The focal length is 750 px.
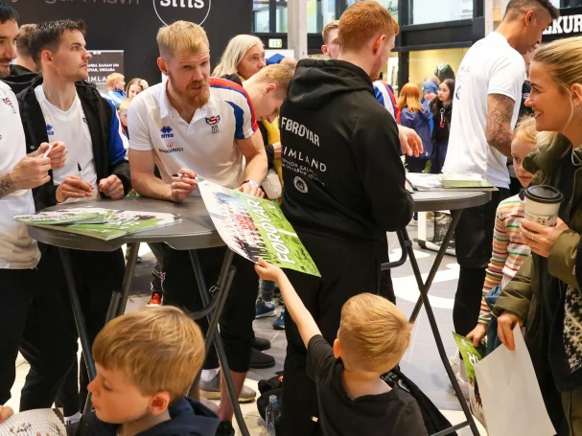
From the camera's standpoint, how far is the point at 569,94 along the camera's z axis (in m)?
2.00

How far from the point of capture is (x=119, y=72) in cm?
637

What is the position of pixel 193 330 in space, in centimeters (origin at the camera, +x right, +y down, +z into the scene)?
(-24, 27, 181)

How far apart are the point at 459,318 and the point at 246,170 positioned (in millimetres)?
1535

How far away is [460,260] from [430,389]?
0.71m

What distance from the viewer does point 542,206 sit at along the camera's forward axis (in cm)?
193

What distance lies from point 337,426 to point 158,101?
157 cm

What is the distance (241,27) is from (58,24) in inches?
130

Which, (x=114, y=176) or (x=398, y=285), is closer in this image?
(x=114, y=176)

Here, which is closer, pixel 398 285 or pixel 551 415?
pixel 551 415

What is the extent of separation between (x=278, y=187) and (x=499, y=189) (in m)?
1.15

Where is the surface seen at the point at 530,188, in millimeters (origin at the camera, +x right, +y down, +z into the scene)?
(639, -79, 1996)

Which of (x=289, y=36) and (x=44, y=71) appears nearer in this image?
(x=44, y=71)

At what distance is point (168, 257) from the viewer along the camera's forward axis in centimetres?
335

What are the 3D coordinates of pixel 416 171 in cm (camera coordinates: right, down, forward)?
(156, -59, 933)

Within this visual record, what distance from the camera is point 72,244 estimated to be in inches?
87.3

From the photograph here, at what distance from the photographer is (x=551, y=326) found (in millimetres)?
2058

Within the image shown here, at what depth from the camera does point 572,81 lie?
1.99m

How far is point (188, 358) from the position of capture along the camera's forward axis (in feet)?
5.76

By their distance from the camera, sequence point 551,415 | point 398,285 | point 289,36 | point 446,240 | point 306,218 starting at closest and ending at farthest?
point 551,415
point 306,218
point 446,240
point 398,285
point 289,36

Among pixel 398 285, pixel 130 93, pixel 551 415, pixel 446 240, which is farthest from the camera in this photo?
pixel 130 93

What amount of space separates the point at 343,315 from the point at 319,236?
62cm

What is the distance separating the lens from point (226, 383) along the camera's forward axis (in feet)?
9.93
